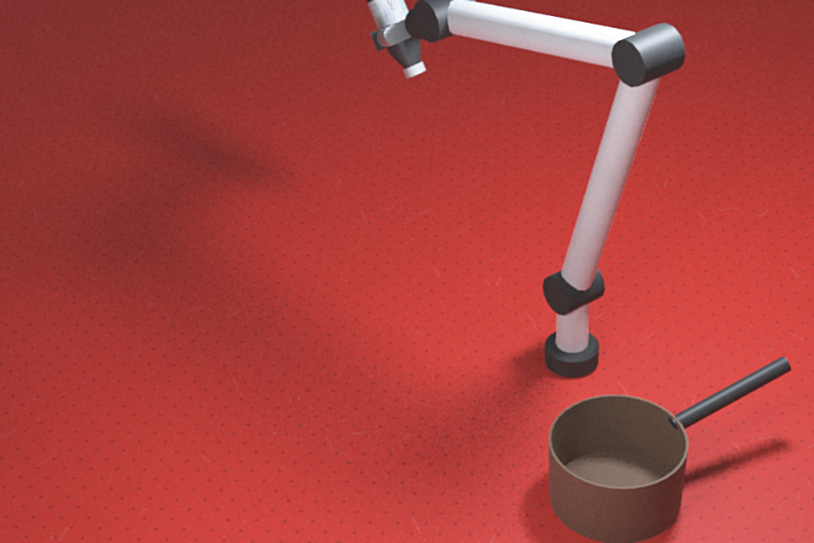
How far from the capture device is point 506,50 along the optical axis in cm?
293.2

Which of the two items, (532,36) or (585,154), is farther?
(585,154)

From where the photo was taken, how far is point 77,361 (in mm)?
2234

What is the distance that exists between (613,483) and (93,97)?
133.3cm

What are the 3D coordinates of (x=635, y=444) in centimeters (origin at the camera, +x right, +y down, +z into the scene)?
(29.4, 22.2, 202.1)

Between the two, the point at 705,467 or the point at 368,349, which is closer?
the point at 705,467

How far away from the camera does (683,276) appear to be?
2.342 metres

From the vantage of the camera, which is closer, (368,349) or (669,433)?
(669,433)

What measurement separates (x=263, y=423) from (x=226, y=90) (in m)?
0.922

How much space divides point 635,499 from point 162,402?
68.0 centimetres

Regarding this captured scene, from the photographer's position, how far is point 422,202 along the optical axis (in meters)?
2.530

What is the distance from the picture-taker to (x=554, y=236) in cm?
243.9

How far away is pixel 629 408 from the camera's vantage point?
1992 millimetres

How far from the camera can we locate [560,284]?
2.078m

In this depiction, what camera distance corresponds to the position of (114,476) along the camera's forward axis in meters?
2.040

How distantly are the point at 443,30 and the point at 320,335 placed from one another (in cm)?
51.3

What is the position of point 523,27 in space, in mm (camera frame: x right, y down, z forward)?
(141, -295, 1897)
